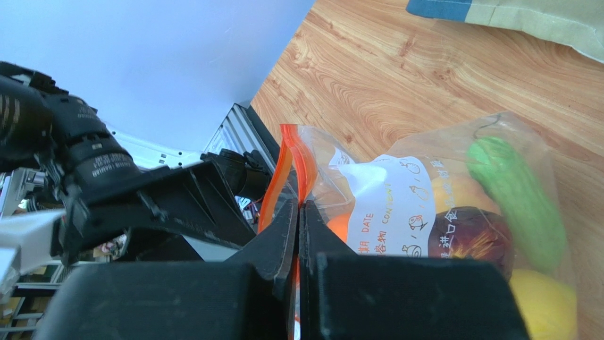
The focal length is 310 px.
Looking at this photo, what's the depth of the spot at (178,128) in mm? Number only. 836
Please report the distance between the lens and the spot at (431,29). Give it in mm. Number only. 457
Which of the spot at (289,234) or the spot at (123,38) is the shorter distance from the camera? spot at (289,234)
